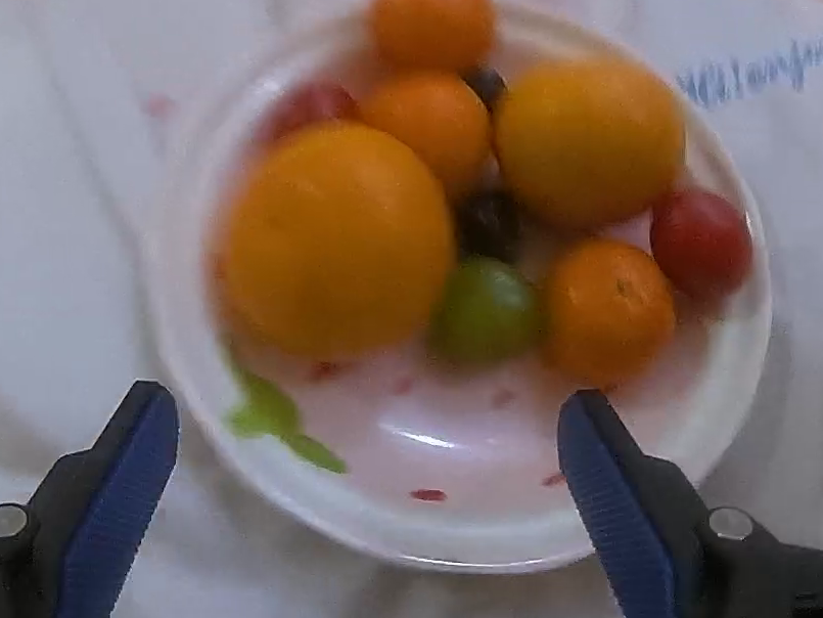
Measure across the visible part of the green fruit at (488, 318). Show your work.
Actual span ~ 3.2 cm
Edges: (469, 366), (510, 266)
Apparent span = sqrt((510 - 469)**2 + (366 - 266)**2) = 108 px
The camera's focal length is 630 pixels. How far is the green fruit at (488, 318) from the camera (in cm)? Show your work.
Distance = focal length * actual span / apparent span = 630 * 3.2 / 108 = 18.7 cm
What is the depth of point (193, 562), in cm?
15.7
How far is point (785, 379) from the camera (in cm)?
18.0
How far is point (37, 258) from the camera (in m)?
0.182
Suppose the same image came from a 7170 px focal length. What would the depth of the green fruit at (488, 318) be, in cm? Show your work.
Distance = focal length * actual span / apparent span = 7170 * 3.2 / 108 = 212.4 cm
